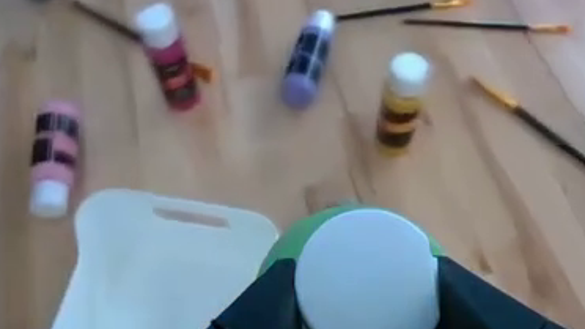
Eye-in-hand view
Q: How far into the scene is the spot at pixel [156, 207], counting from the camera?
A: 356 millimeters
Q: How far into the scene is the green bottle seen at [360, 312], counting from the camera?
A: 88 millimeters
Q: How far into the scene is the spot at pixel [496, 115], counting from the camera?
A: 469 millimeters
Q: How far into the scene is the spot at pixel [131, 236], counting from the camera?
A: 385 millimeters
Q: How far into the scene is the spot at pixel [401, 70], counting from the camera?
A: 373 millimeters
